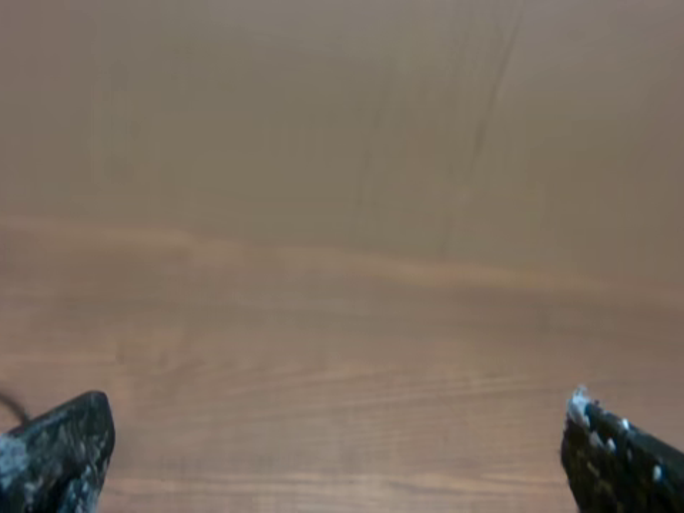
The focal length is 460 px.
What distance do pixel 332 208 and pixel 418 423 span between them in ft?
1.113

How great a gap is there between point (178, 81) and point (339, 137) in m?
0.205

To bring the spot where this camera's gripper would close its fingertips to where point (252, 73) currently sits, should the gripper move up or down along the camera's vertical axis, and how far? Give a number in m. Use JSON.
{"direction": "up", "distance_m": 0.253}

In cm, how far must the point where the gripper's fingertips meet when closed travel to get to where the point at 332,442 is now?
28.7

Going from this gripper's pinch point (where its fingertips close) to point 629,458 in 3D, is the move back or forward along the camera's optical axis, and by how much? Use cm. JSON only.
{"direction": "back", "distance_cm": 2.1}

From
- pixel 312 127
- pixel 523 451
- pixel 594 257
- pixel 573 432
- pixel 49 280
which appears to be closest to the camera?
pixel 573 432

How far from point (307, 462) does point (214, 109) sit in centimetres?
42.1

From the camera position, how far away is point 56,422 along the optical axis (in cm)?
7.7

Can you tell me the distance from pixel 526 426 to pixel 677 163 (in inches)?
20.94

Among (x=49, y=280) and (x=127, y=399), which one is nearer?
(x=127, y=399)

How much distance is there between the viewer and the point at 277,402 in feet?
1.268

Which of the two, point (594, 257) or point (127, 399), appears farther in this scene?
point (594, 257)

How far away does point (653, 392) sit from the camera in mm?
501

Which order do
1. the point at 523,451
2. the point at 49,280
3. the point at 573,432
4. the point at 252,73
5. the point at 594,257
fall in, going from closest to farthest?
1. the point at 573,432
2. the point at 523,451
3. the point at 49,280
4. the point at 252,73
5. the point at 594,257

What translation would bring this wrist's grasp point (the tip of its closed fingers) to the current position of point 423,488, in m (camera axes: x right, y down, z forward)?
(0.061, 0.136, 0.243)

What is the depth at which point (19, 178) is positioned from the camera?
568mm

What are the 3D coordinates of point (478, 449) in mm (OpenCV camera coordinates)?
(113, 160, 381)

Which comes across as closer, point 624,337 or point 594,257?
point 624,337

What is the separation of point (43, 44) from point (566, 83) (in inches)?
25.12

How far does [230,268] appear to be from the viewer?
22.26 inches

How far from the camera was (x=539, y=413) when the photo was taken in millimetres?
434

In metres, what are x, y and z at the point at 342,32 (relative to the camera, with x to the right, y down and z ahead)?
(0.001, -0.265, 0.545)

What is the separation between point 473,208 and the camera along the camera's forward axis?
2.242 feet

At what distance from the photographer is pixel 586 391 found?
0.480 metres

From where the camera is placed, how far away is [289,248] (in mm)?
644

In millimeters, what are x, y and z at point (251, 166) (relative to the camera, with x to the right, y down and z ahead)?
(-118, -118, 605)

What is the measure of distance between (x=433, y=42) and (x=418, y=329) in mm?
350
